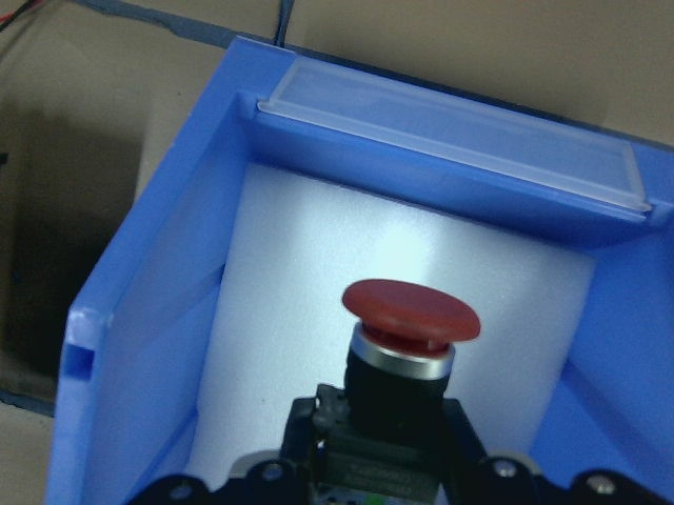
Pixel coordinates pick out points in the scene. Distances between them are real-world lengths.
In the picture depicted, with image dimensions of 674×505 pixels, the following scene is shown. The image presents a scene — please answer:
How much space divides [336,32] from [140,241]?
0.526ft

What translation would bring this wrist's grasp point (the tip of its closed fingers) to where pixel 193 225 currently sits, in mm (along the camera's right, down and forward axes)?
(-66, -68, 22)

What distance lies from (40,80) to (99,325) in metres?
0.199

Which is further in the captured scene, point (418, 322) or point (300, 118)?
point (300, 118)

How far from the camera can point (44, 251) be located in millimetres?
286

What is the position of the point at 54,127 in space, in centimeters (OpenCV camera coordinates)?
(-15.9, -7.0, 27.2)

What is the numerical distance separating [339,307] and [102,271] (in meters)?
0.127

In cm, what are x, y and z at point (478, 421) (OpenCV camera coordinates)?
(7.2, 8.8, 25.4)

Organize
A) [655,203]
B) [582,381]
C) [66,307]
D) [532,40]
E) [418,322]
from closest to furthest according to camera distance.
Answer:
[418,322] < [655,203] < [582,381] < [532,40] < [66,307]

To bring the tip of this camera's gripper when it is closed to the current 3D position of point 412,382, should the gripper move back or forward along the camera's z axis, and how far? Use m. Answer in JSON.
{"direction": "back", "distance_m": 0.027}

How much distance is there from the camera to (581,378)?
22.7cm

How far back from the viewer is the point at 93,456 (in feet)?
0.499

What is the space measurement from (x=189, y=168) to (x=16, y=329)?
0.207 meters

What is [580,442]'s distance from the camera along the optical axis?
0.216 m

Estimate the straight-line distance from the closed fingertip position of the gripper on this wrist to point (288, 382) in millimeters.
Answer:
105

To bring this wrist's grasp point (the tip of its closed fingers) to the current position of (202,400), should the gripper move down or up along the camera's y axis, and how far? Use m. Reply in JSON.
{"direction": "down", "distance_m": 0.022}

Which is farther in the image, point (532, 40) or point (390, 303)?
point (532, 40)

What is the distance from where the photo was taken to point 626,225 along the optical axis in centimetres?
19.7

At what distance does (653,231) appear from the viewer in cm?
19.5

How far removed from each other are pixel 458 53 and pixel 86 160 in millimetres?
210

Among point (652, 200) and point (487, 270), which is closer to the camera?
point (652, 200)

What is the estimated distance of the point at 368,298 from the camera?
14.5 centimetres

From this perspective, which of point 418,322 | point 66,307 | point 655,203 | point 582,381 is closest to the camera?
point 418,322

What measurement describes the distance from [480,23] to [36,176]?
0.256 meters

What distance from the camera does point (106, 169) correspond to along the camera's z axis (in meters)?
0.274

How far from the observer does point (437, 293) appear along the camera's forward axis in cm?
15.7

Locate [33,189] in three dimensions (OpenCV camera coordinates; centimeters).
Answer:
(-17.5, -3.6, 27.9)
